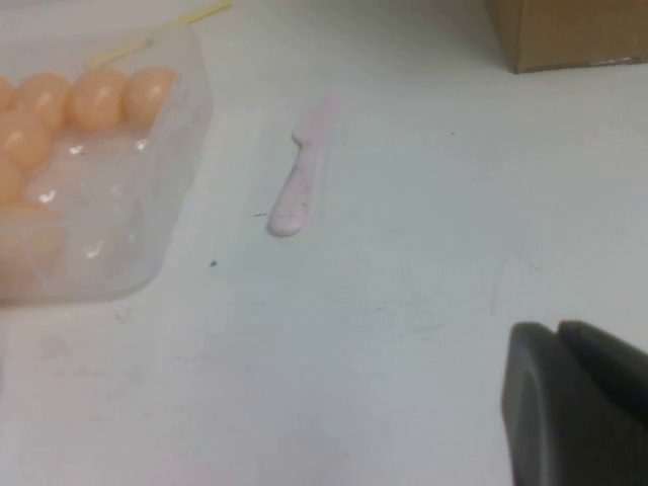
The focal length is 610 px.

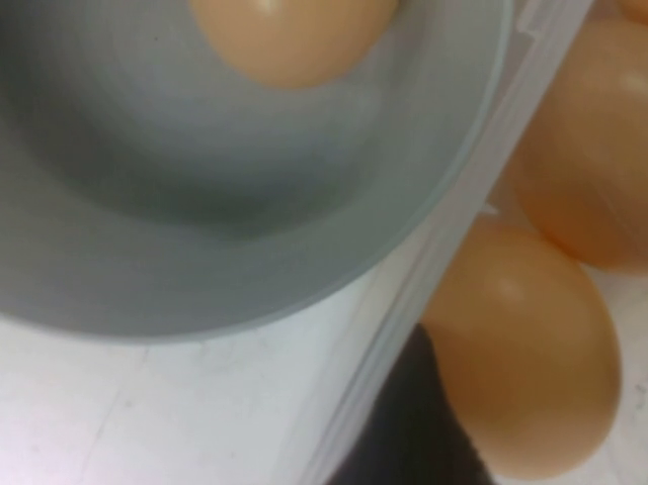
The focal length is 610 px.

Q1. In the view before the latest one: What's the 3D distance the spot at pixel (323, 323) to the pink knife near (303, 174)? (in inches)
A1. 5.2 inches

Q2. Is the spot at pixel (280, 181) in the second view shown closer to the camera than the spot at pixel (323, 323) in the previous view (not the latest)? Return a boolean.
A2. True

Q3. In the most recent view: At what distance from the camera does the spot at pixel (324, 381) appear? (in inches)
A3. 6.3 inches

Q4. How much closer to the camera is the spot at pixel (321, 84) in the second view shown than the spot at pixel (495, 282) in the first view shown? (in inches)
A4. 6.0 inches

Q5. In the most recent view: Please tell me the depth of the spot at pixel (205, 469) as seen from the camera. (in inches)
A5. 6.3 inches

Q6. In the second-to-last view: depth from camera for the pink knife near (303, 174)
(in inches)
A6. 15.8 inches

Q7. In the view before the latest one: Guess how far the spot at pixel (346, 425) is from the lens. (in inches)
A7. 10.2 inches

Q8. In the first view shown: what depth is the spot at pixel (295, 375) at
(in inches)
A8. 11.1 inches

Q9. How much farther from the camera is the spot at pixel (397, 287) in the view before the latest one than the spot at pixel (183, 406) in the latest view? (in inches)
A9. 6.1 inches

